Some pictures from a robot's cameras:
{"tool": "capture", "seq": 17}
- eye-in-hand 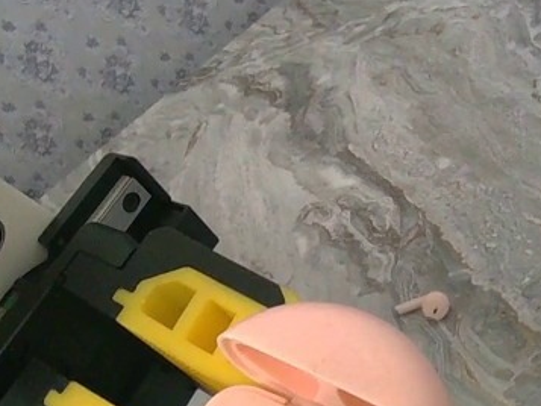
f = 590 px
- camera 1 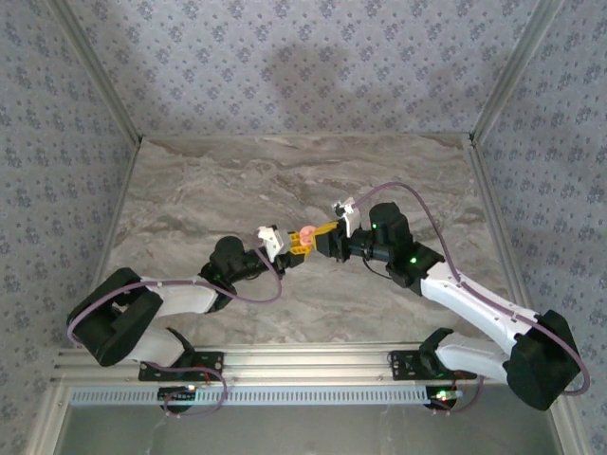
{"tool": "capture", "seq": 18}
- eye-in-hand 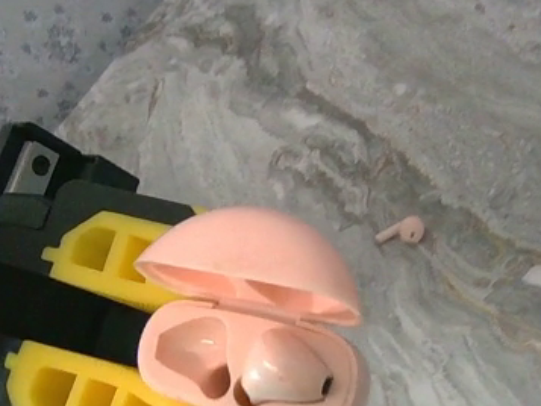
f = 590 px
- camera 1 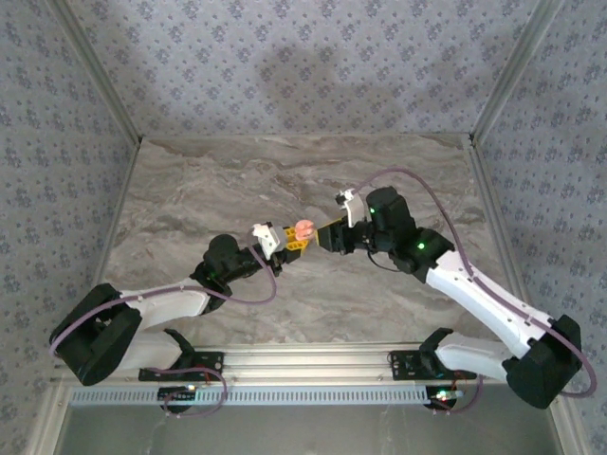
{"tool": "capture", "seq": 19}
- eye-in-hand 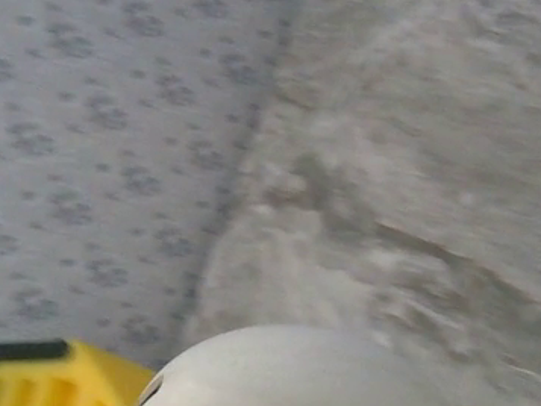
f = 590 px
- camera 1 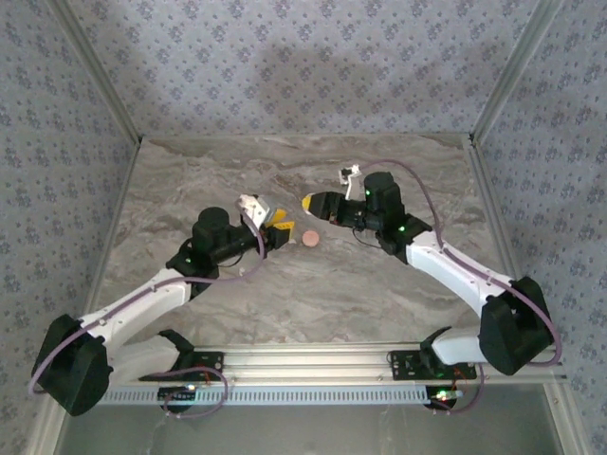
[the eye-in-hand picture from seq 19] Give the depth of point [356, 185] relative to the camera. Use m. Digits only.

0.507

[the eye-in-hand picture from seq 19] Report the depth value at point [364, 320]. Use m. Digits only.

0.440

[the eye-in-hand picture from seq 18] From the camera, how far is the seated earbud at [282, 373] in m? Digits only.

0.106

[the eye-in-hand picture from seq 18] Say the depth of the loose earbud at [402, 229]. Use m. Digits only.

0.365

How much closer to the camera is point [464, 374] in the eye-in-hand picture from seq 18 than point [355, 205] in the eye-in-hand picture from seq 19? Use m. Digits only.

0.188

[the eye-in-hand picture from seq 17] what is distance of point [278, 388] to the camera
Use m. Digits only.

0.102

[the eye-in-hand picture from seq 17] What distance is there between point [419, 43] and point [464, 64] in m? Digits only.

0.061

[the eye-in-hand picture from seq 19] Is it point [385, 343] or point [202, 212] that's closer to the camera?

point [385, 343]

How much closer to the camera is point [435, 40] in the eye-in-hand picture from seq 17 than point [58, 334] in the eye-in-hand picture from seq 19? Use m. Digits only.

0.170

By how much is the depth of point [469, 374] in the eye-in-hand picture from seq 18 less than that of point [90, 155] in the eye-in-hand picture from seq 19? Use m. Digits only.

0.372

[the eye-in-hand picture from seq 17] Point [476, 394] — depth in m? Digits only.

0.300

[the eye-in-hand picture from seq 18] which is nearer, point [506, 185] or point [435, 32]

point [506, 185]

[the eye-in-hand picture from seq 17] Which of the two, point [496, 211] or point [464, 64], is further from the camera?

point [464, 64]

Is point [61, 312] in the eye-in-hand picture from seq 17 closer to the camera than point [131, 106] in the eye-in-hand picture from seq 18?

Yes

